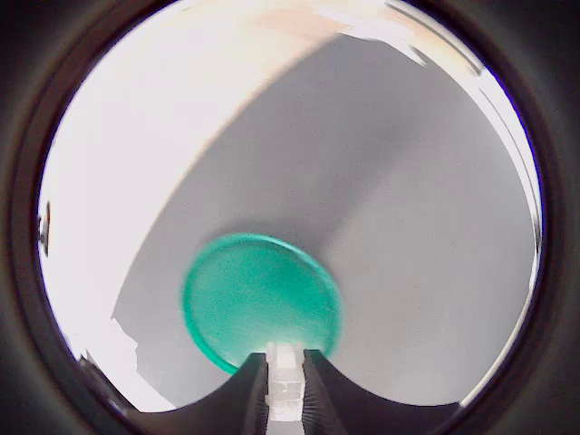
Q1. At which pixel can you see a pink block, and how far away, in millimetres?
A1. The camera can't see the pink block from here.

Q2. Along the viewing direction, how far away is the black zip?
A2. I can't tell, because I don't see any black zip.

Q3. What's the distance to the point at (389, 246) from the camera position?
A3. 126 mm

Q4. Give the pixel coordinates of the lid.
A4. (258, 299)

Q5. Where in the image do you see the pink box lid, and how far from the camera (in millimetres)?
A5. I don't see the pink box lid anywhere in the frame.

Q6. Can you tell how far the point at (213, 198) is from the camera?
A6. 132 mm

